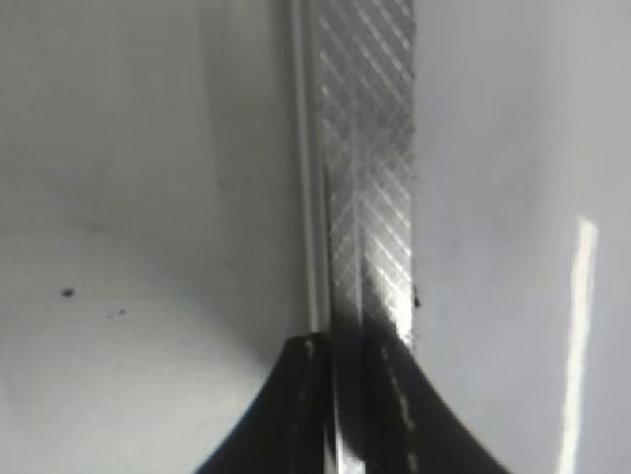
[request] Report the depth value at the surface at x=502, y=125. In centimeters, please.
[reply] 11.3 cm
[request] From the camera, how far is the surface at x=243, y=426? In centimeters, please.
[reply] 8.9 cm
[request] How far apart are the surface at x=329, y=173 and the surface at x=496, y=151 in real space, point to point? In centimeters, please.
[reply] 3.0 cm
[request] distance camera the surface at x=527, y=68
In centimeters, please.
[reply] 11.0 cm
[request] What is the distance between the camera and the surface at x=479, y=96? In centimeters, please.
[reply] 11.0 cm
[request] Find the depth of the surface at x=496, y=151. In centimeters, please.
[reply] 11.4 cm
